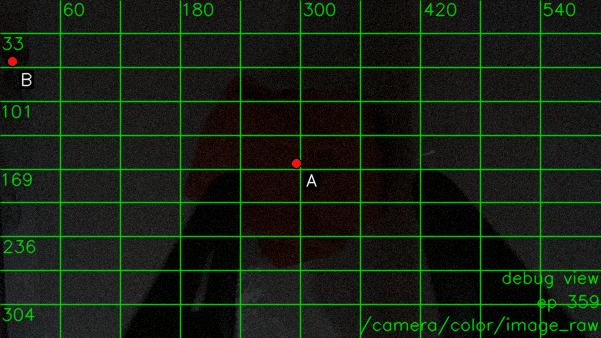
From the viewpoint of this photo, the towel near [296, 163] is 23.7 centimetres away.
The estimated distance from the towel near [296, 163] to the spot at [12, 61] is 66.6 centimetres.
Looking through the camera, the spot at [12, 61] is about 68.6 centimetres away.
